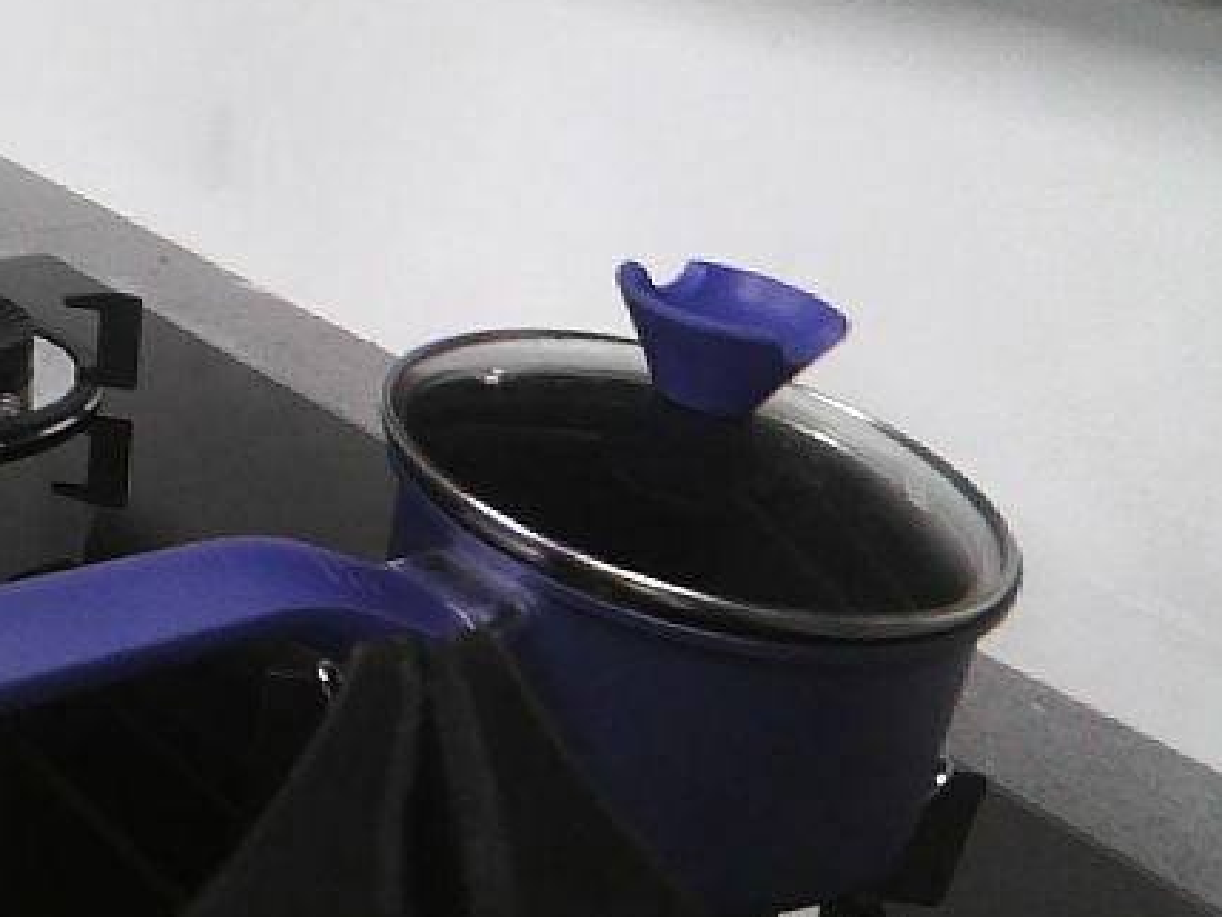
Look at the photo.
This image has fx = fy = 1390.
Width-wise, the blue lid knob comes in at 5.1 cm.
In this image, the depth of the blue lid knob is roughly 34.6 cm.
